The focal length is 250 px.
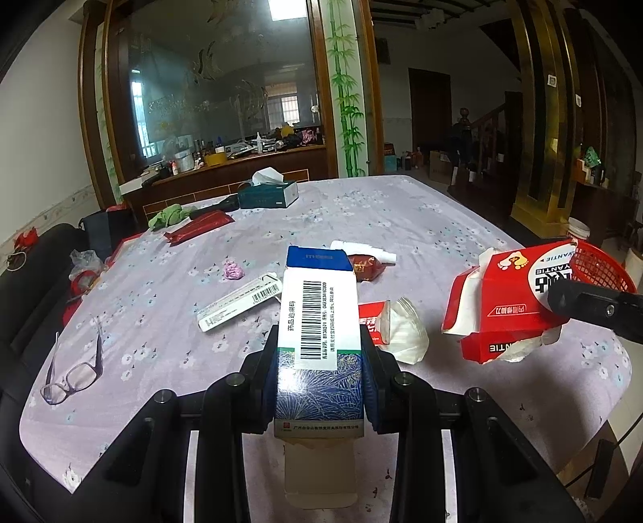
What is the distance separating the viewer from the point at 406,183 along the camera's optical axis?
71.8 centimetres

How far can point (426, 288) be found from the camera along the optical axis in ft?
0.988

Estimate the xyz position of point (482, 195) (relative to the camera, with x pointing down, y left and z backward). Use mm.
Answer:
(-845, -1895, -2364)

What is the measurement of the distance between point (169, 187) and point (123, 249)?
0.410 metres

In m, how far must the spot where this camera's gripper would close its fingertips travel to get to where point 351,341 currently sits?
0.034

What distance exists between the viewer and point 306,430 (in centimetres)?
7.7

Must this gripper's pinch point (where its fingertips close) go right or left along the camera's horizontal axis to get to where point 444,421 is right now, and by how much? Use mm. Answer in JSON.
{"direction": "right", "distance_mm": 40}

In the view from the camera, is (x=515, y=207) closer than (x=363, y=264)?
No

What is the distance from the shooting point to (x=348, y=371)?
0.091 metres

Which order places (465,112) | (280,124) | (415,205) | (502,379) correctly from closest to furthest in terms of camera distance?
(502,379)
(415,205)
(280,124)
(465,112)

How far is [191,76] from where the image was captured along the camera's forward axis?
924 millimetres

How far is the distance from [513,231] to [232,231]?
2349 millimetres

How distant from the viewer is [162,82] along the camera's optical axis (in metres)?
0.916

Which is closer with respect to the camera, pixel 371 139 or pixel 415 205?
pixel 415 205

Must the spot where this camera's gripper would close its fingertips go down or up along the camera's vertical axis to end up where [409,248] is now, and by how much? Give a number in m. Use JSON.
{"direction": "up", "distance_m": 0.066}

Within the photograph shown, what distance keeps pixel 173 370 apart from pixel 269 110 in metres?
1.294

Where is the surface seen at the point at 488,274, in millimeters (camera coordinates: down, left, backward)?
(4, -109, -134)

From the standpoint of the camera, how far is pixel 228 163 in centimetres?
106.3

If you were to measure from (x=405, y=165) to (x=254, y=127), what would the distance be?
372.9 centimetres

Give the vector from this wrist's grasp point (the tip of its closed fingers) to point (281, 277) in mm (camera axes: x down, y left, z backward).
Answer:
(-21, 56, -223)

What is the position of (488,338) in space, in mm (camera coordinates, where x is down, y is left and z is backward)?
(41, -98, -115)

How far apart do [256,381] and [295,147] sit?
1.228m

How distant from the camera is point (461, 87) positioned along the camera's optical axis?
339.0cm

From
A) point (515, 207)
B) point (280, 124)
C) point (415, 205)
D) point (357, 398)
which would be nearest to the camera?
point (357, 398)

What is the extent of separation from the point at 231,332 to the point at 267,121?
122.2 cm

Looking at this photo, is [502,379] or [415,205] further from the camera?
[415,205]

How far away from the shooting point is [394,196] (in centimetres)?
62.0
